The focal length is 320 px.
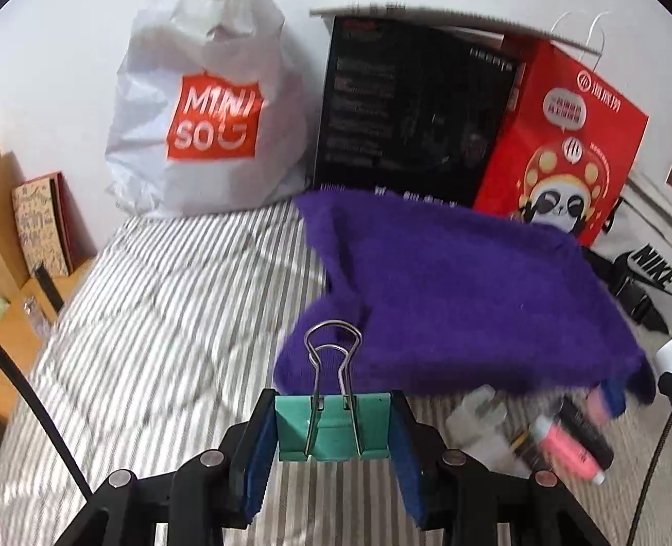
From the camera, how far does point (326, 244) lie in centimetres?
25.0

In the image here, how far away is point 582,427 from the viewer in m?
0.171

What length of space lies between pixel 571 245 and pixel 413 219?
0.749ft

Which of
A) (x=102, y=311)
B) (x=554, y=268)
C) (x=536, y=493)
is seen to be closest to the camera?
(x=536, y=493)

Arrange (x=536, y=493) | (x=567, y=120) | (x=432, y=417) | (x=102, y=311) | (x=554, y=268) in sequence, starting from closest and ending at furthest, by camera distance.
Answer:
(x=536, y=493)
(x=432, y=417)
(x=102, y=311)
(x=567, y=120)
(x=554, y=268)

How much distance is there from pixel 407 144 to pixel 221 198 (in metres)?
0.215

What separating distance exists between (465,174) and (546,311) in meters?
0.190

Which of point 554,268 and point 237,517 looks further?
point 554,268

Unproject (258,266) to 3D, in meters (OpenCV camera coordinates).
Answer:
(-0.070, -0.007, 0.281)

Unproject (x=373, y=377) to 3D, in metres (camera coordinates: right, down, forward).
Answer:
(0.023, 0.062, 0.181)

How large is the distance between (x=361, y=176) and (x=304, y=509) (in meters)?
0.339

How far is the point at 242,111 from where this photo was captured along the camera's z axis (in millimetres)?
241

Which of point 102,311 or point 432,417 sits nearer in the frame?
point 432,417

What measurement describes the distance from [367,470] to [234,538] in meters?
0.086

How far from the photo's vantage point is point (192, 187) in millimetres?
294

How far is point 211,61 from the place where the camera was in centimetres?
19.4

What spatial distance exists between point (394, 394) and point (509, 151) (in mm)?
344

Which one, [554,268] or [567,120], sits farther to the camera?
[554,268]

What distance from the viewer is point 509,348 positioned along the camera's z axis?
0.767 feet

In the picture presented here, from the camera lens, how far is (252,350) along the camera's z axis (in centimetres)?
21.2

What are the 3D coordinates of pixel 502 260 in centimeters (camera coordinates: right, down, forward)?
(19.3, -1.9, 33.2)

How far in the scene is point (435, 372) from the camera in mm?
182

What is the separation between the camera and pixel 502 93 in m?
0.287
